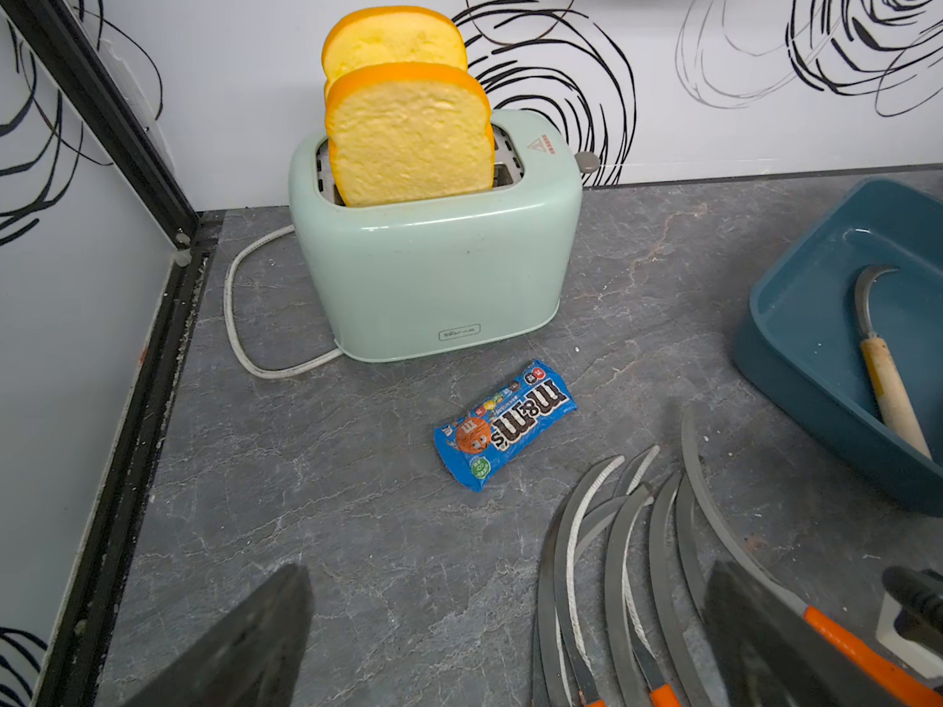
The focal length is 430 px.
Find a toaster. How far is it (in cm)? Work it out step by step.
Location: (431, 274)
Endpoints: (304, 254), (577, 217)
Size in pixels = √((577 − 304)² + (254 − 217)²) = 275 px
Actual size ≈ 20.5 cm
Distance from the camera = focal length × actual size / size in pixels = 430 × 20.5 / 275 = 32.1 cm
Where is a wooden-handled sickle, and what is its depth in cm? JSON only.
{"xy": [875, 354], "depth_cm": 43.3}
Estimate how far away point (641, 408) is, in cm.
40.9
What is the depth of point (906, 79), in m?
0.587
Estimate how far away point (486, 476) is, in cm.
35.1
